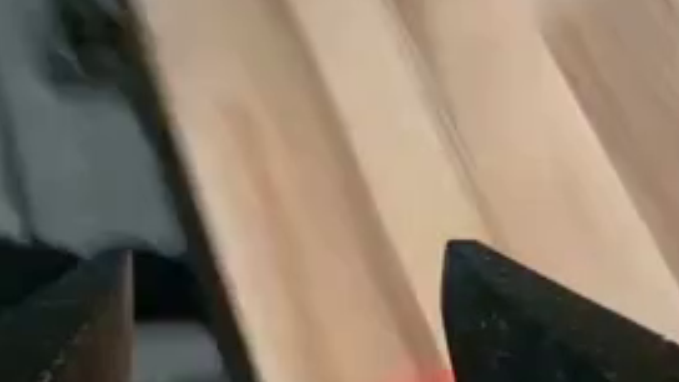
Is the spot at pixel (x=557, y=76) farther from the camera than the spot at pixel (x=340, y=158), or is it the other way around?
spot at pixel (x=340, y=158)
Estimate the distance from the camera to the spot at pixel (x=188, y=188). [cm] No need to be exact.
40
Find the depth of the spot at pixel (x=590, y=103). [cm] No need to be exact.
27
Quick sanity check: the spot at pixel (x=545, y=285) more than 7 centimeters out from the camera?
Yep.
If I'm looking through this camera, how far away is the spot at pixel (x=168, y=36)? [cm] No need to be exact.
41
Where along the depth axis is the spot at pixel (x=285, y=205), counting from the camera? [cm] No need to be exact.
36
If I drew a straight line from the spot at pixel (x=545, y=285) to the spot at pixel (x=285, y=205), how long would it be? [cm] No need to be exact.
27
